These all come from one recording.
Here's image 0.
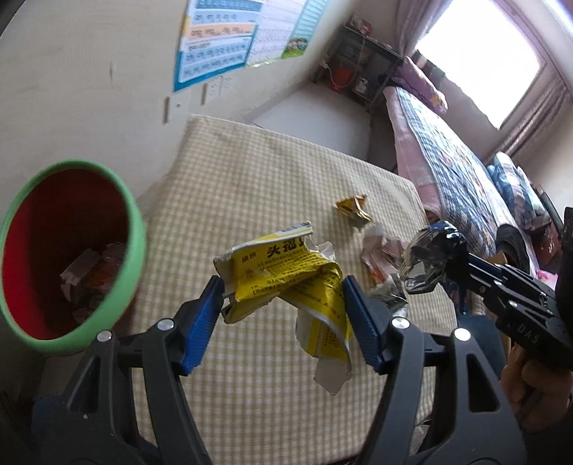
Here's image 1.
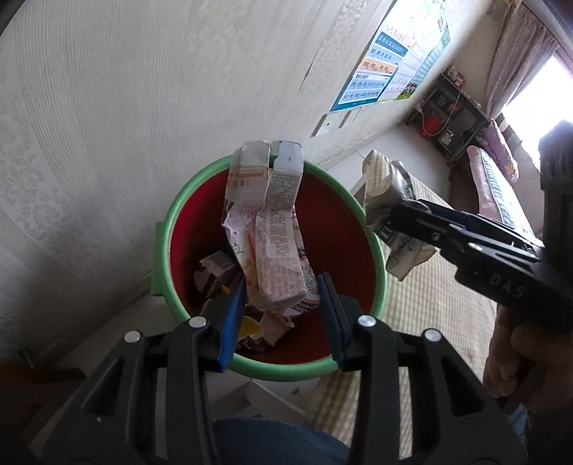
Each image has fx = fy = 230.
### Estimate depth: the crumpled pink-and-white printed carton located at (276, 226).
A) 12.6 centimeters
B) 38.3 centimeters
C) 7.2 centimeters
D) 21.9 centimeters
A)

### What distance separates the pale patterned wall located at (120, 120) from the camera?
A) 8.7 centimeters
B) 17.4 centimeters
B)

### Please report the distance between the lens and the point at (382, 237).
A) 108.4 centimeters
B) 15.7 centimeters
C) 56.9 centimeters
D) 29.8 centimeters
B)

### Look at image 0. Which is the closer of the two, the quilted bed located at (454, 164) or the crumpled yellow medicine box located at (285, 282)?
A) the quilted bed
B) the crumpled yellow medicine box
B)

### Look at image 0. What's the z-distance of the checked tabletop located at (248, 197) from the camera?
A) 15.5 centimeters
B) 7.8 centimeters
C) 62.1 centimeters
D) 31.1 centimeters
D)

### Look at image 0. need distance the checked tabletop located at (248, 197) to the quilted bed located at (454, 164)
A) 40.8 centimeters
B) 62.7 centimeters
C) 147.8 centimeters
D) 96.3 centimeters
D)

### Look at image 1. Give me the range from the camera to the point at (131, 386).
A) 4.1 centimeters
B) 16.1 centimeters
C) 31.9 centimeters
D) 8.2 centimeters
A)

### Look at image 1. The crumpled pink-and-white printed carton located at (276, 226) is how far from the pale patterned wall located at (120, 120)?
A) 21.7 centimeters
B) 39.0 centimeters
A)

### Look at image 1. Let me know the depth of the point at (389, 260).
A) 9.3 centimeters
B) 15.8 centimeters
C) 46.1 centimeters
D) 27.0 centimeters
B)

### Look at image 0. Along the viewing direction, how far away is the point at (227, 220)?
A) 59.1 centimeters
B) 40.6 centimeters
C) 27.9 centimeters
C)

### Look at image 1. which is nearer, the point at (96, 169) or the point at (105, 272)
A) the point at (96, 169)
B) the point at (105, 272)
A)

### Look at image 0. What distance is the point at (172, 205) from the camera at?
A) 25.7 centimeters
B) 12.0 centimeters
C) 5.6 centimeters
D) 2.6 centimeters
A)

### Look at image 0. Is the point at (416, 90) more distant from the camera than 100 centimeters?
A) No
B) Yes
B)

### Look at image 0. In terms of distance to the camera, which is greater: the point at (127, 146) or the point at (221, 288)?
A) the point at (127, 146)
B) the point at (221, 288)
A)

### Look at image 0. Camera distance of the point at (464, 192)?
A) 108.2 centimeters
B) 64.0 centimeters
B)

